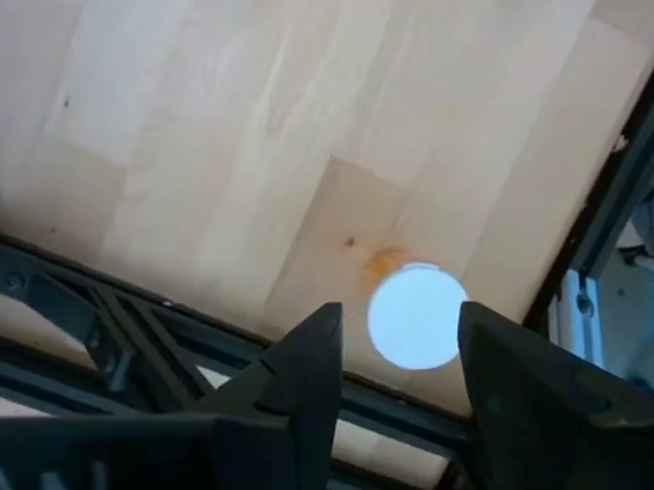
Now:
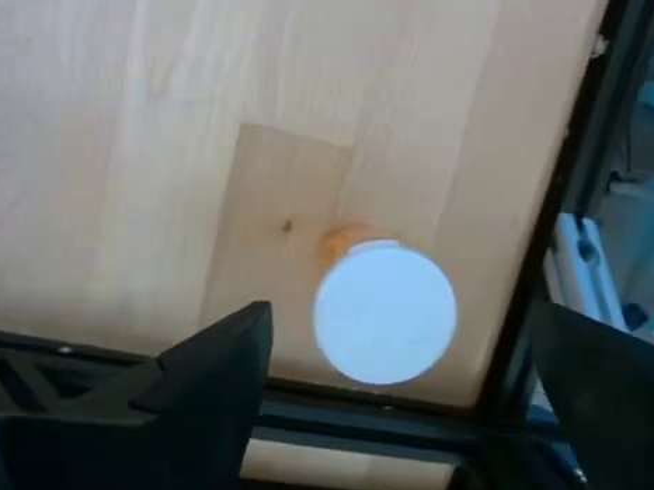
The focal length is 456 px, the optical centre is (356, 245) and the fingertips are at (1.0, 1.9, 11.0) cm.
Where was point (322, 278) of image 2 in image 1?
[377, 287]
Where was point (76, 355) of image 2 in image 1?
[173, 309]
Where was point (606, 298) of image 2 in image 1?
[593, 343]
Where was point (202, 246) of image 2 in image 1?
[282, 245]
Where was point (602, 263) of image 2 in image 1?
[595, 316]
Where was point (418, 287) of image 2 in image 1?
[449, 306]
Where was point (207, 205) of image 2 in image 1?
[292, 216]
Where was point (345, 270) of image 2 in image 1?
[396, 282]
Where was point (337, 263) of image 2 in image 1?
[389, 276]
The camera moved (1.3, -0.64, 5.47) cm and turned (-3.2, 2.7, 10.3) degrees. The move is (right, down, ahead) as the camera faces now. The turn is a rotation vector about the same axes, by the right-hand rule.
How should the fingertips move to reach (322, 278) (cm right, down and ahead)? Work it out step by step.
In image 1: (377, 287)
Lens distortion: small
Without the rotation = (377, 287) rotated by (3.2, -2.7, -10.3) degrees = (360, 259)
Parallax in x = 360 - 322 = 38 px
Pixels from centre = 360 - 356 = 4 px
Depth = (focal length · move right - pixels from centre · move ahead) / parallax = (456 · 1.3 - 4 · 5.47) / 38 = (592.8 - 21.88) / 38 = 570.92 / 38 = 15.0 cm
Right of the camera = (x - centre x) · depth / focal length = (322 - 356) · 15.0 / 456 = -1.1 cm
Down from the camera = (y - centre y) · depth / focal length = (278 - 245) · 15.0 / 456 = 1.1 cm
Offset = (right, down, depth) - fingertips = (-1.1, 1.1, 15.0) - (1.0, 1.9, 11.0) = (-2.1, -0.8, 4.0) cm
If I closed now, would that point be between the fingertips? no
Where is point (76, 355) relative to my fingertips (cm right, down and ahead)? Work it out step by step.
In image 1: (173, 309)
Lens distortion: small
Without the rotation = (173, 309) rotated by (3.2, -2.7, -10.3) degrees = (162, 318)
Parallax in x = 162 - 76 = 86 px
Pixels from centre = 162 - 356 = -194 px
Depth = (focal length · move right - pixels from centre · move ahead) / parallax = (456 · 1.3 - (-194) · 5.47) / 86 = (592.8 - (-1061.18)) / 86 = 1653.98 / 86 = 19.2 cm
Right of the camera = (x - centre x) · depth / focal length = (76 - 356) · 19.2 / 456 = -11.8 cm
Down from the camera = (y - centre y) · depth / focal length = (355 - 245) · 19.2 / 456 = 4.6 cm
Offset = (right, down, depth) - fingertips = (-11.8, 4.6, 19.2) - (1.0, 1.9, 11.0) = (-12.8, 2.7, 8.2) cm
If I closed now, would that point be between the fingertips? no
